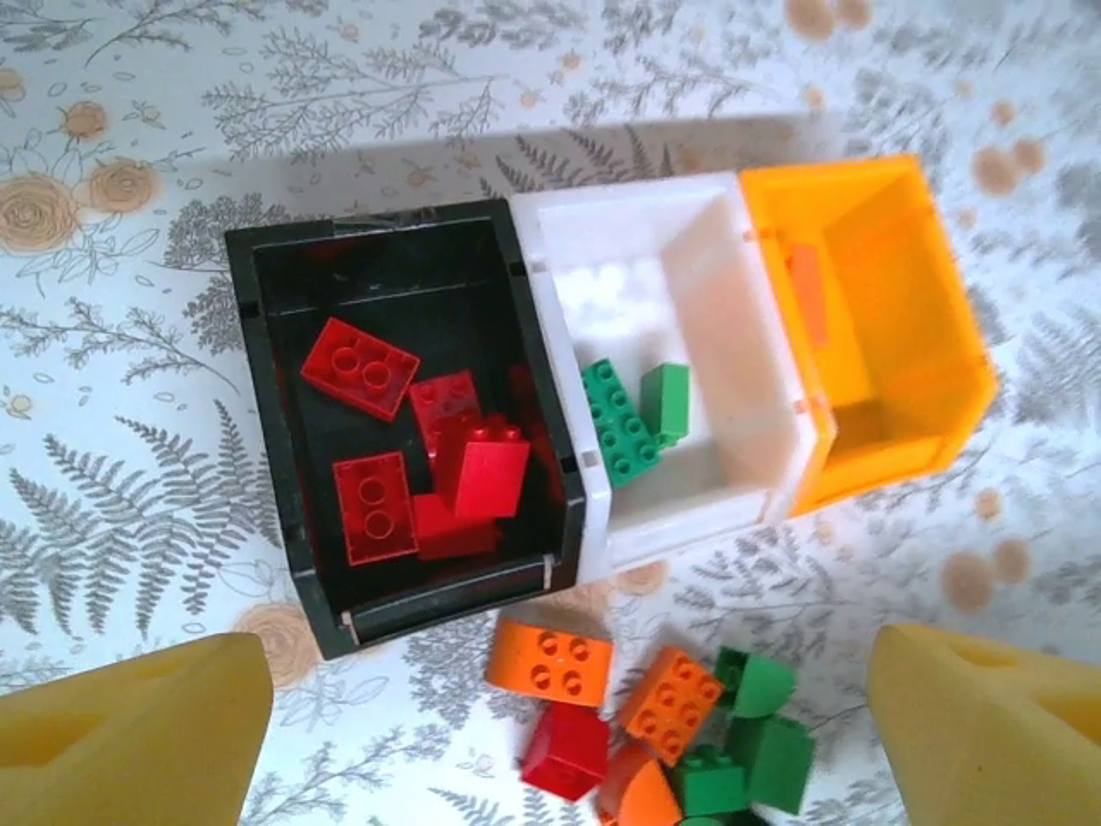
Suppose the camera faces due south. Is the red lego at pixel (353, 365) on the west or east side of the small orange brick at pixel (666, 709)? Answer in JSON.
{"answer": "east"}
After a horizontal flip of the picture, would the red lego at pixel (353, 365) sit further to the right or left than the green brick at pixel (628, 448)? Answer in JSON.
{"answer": "right"}
